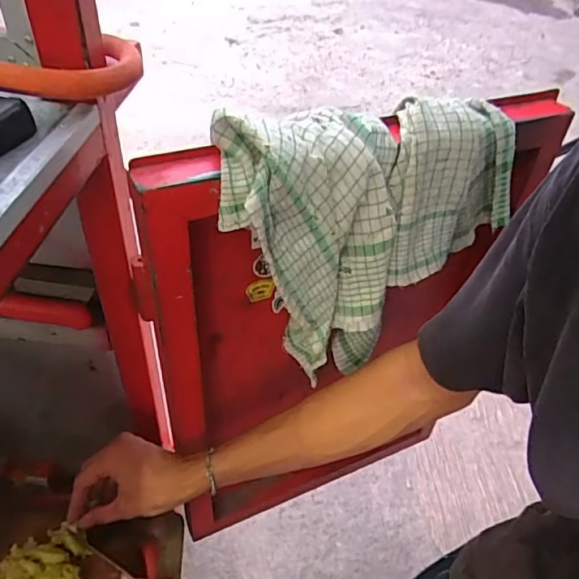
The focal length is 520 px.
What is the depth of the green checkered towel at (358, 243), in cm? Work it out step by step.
Edges: (218, 218), (509, 218)
Actual size ≈ 27.6 cm
Size in the image = 509 − 218 = 291 px
Distance = focal length × actual size ÷ size in the image = 520 × 27.6 ÷ 291 = 49.3 cm
